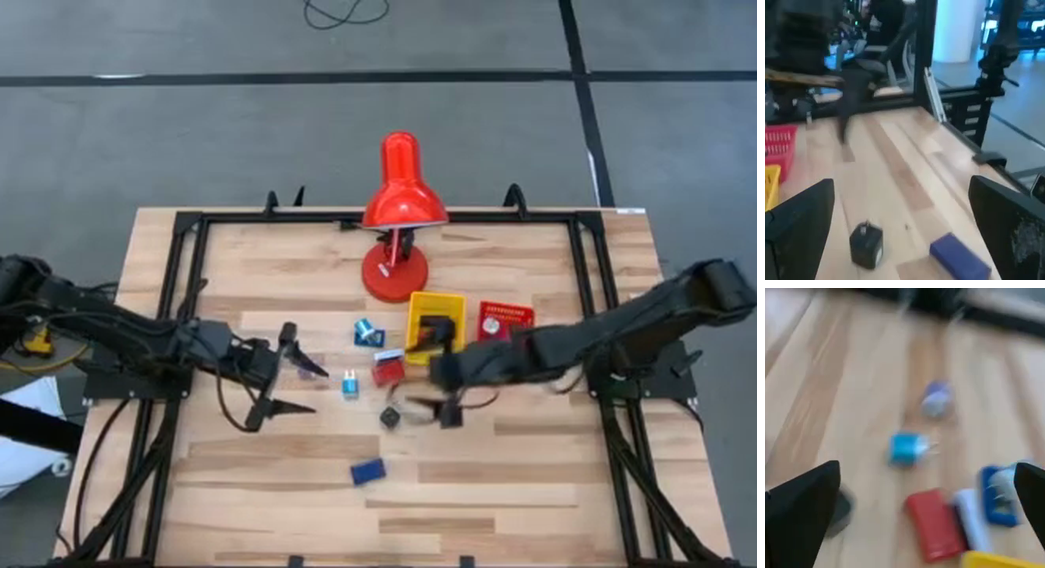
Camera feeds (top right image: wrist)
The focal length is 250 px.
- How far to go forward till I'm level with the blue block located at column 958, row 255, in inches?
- around 5.0 in
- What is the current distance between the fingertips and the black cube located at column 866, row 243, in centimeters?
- around 19.3 cm
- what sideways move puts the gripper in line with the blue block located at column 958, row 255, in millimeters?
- 76 mm right
